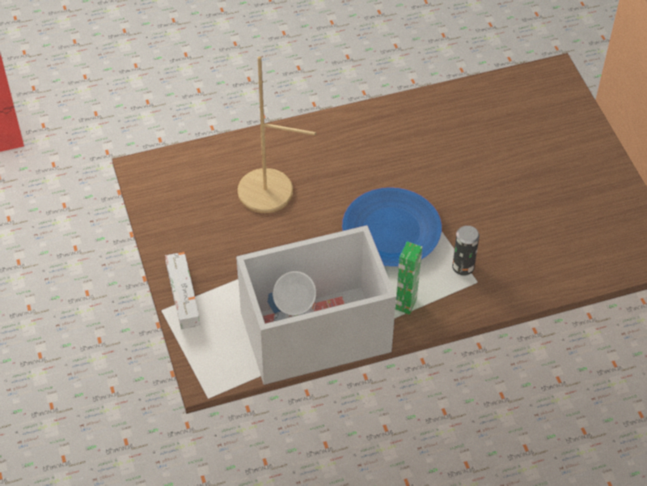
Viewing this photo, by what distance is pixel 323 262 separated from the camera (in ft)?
10.18

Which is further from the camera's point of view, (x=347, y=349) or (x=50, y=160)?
(x=50, y=160)

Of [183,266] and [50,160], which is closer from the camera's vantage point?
[183,266]

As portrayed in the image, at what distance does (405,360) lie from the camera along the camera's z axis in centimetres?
404.8

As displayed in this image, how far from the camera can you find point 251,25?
488.2cm

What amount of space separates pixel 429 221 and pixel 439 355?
0.82 m

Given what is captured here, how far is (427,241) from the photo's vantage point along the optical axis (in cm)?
329.8

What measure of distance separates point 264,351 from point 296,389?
3.415 feet

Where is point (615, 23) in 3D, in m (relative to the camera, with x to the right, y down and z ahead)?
(0.843, -0.631, 3.974)

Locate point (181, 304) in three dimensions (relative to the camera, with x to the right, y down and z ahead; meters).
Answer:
(-0.325, 0.140, 3.153)

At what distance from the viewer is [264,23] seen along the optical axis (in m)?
4.89

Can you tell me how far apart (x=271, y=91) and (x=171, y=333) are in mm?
1710

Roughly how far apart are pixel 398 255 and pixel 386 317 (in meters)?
0.31

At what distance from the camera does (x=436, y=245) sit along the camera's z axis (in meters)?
3.28

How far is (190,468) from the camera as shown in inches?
150.90

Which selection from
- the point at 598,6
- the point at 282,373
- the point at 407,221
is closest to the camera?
the point at 282,373

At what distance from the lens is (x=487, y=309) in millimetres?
3196
